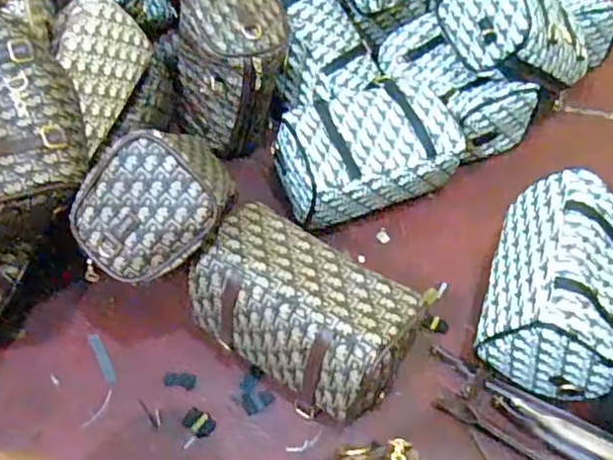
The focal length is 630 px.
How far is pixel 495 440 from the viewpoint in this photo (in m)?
0.687

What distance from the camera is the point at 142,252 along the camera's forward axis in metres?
0.605

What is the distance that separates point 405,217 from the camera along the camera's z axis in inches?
35.25

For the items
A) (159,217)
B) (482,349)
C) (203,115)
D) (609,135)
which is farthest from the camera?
(609,135)

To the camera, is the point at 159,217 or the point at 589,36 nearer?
the point at 159,217

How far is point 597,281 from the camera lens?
675mm

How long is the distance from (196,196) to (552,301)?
1.179ft

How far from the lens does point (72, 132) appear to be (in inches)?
25.06

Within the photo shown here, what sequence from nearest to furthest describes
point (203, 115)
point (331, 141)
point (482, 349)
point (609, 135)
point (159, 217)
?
point (159, 217)
point (482, 349)
point (331, 141)
point (203, 115)
point (609, 135)

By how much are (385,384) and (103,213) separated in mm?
331

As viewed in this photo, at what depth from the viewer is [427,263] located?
0.854 m

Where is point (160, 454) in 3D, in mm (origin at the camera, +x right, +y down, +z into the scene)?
(-155, 238, 657)

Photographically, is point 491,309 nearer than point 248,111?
Yes

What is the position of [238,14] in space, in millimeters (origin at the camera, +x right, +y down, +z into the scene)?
(-87, -275, 797)

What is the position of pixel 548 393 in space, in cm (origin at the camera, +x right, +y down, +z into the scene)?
(25.7, 17.4, 68.5)

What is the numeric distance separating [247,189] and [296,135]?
0.151 meters

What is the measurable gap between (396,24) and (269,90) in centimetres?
29.6

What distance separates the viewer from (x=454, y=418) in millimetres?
694

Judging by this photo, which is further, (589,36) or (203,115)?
(589,36)

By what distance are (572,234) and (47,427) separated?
59.8cm

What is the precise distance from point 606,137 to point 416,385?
1.974ft

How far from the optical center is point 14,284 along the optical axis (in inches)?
26.12

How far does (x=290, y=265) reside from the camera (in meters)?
0.631
